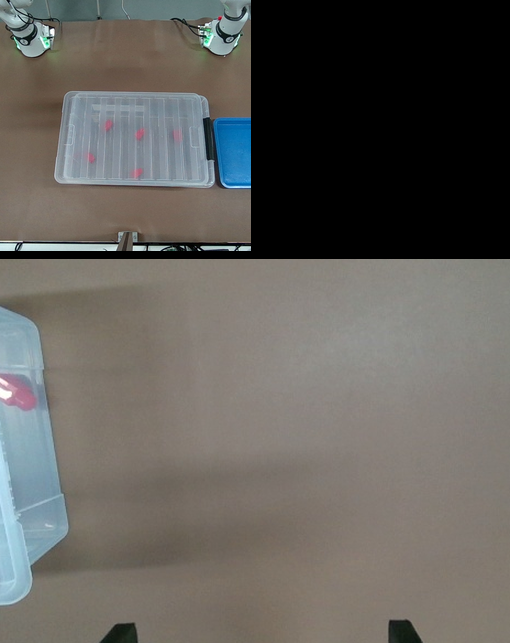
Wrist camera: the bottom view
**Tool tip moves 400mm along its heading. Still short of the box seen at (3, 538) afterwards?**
no

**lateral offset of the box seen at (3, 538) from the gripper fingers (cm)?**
31.4cm to the left, roughly.

